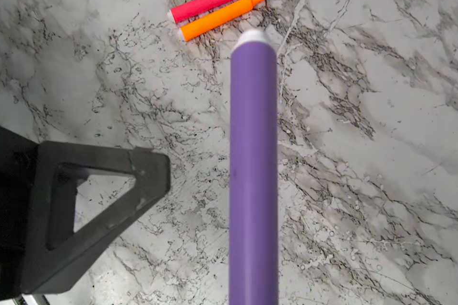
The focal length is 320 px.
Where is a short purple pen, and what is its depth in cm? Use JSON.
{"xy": [254, 64], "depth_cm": 10.1}
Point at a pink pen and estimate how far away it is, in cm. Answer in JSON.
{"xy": [186, 10], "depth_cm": 39.2}
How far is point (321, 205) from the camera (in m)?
0.36
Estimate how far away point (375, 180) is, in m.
0.37
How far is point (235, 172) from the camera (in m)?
0.10
